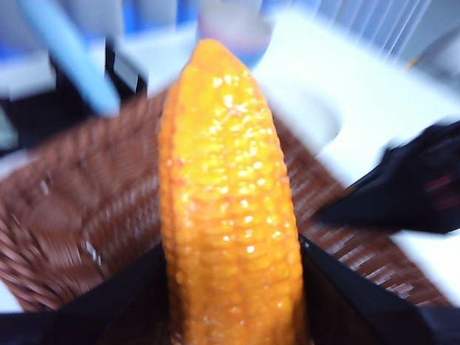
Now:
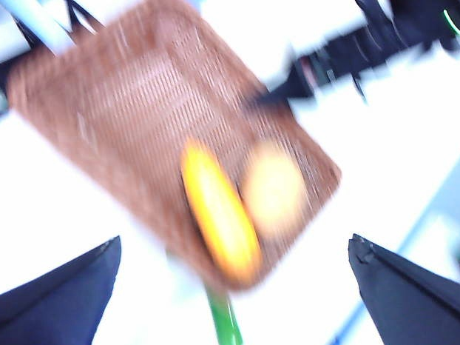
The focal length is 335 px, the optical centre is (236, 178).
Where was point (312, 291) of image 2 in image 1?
on the gripper
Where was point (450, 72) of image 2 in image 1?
out of view
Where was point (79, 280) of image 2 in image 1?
on the gripper
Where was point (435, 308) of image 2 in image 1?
on the gripper
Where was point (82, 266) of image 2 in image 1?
on the gripper
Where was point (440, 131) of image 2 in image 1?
out of view
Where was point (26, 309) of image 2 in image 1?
on the gripper
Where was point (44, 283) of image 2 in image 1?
on the gripper
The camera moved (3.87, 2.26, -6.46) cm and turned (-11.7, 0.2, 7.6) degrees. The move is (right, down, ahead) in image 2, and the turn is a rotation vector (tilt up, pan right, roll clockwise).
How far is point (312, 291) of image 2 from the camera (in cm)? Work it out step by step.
Same point in image 1: it moves with the camera, so can't triangulate
Depth by eye ~ 8.7 cm
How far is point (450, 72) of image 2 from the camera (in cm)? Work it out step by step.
Same point in image 1: out of view, so can't triangulate
Depth by eye ~ 66.3 cm
